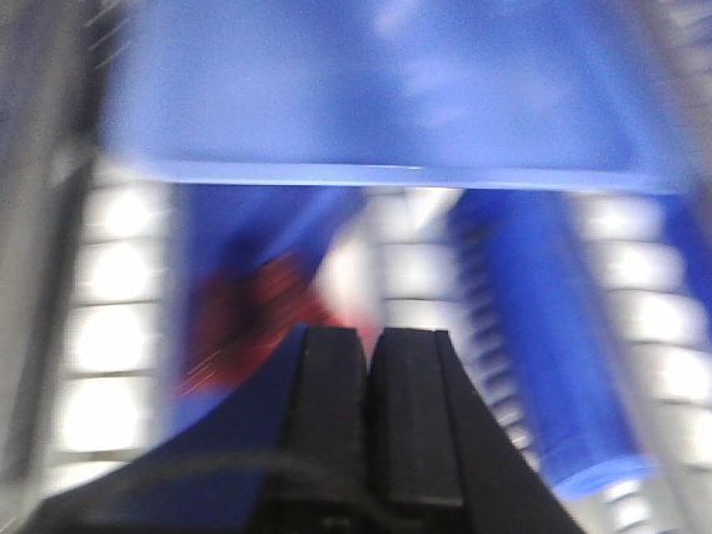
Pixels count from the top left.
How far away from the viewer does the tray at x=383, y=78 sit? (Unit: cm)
40.4 centimeters.
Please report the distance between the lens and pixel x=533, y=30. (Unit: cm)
45.1 centimeters.
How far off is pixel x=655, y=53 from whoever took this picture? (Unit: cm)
47.2 centimeters.
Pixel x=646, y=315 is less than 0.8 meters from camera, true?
Yes.
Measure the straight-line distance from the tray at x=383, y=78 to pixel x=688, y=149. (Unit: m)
0.214 meters.
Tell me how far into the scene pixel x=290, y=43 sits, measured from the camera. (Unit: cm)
39.8 centimeters.
